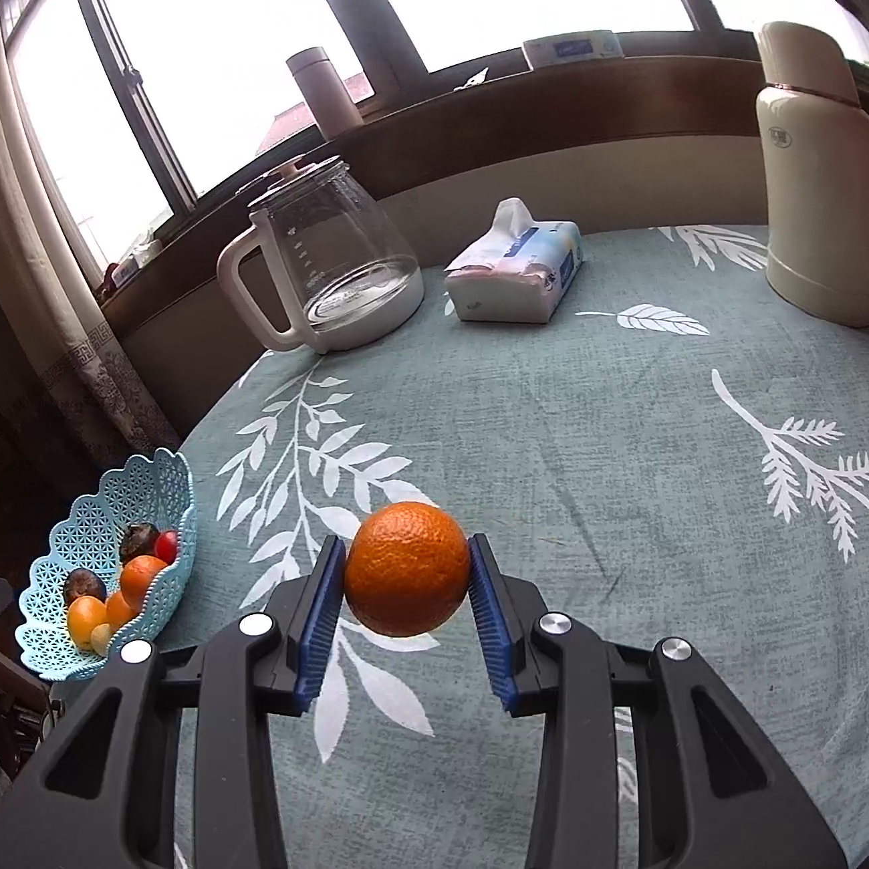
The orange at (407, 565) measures 3.4 cm across.
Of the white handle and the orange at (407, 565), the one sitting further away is the white handle.
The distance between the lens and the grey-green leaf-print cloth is 16.8 cm.
